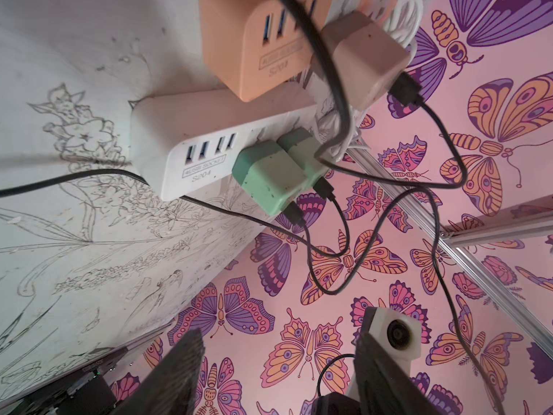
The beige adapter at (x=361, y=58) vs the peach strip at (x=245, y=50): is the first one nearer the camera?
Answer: no
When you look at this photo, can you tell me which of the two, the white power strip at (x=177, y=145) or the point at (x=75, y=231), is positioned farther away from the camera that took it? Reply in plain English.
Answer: The point at (x=75, y=231) is the farther one.
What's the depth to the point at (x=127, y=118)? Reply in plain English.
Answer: Close to 13.0 centimetres.
